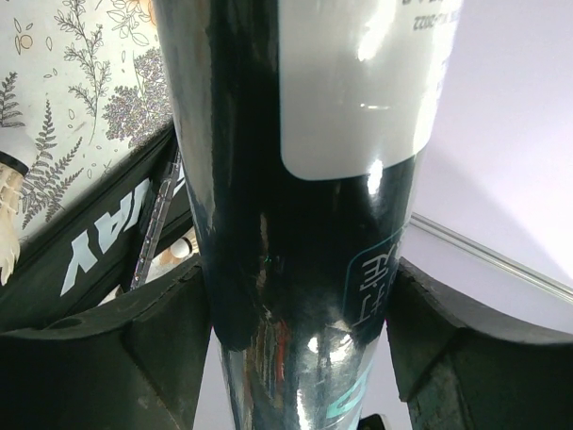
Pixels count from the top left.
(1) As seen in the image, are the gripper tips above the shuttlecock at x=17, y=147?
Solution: no
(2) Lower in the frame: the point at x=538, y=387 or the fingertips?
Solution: the point at x=538, y=387
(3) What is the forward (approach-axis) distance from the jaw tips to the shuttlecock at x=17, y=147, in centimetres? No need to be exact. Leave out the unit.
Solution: 8
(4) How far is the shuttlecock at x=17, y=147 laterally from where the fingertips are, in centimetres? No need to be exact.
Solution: 16 to the left
